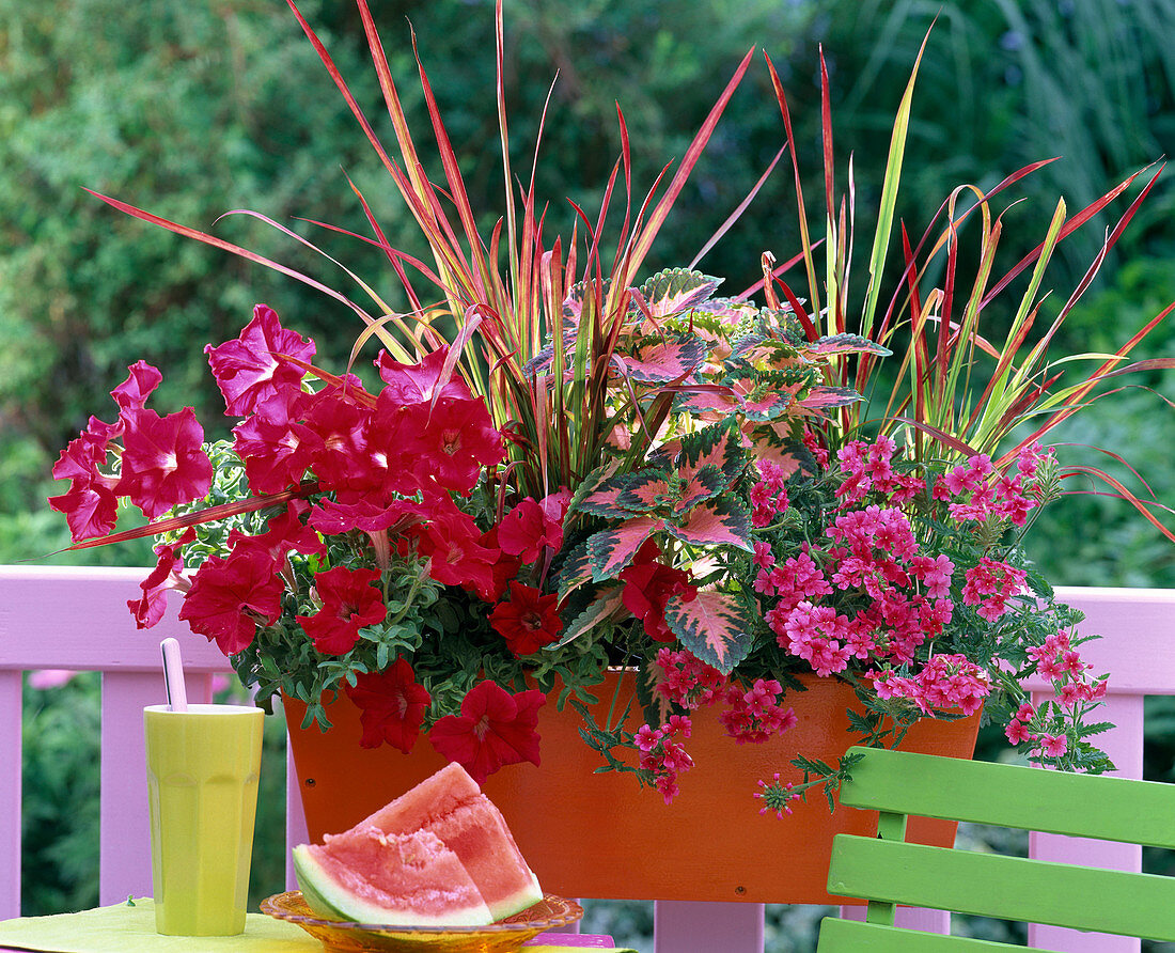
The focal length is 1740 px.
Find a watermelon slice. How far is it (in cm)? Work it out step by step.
Pixel: (421, 860)
Opposite edges: (298, 874), (519, 850)
Size in pixels = sqrt((519 - 298)**2 + (874 - 850)**2) = 222 px
Physical size ~ 16.2 cm
Depth = focal length * physical size / size in pixels = 1740 * 16.2 / 222 = 127.0 cm
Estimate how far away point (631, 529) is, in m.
1.34
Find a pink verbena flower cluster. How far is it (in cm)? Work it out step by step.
Pixel: (1062, 702)
Opposite edges: (1036, 751), (1069, 637)
Size in pixels = sqrt((1069 - 1036)**2 + (751 - 637)**2) = 119 px
Physical size ~ 9.3 cm
Depth = focal length * physical size / size in pixels = 1740 * 9.3 / 119 = 136.0 cm
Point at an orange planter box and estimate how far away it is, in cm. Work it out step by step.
Pixel: (633, 816)
Opposite edges: (300, 779), (953, 826)
Size in pixels = sqrt((953 - 300)**2 + (826 - 779)**2) = 655 px
Physical size ~ 54.6 cm
Depth = focal length * physical size / size in pixels = 1740 * 54.6 / 655 = 145.0 cm
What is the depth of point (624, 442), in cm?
143.4
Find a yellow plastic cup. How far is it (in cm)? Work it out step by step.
Pixel: (202, 815)
Opposite edges: (200, 936), (204, 705)
Size in pixels = sqrt((204 - 200)**2 + (936 - 705)**2) = 231 px
Physical size ~ 17.1 cm
Depth = focal length * physical size / size in pixels = 1740 * 17.1 / 231 = 128.8 cm
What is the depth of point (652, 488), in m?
1.35
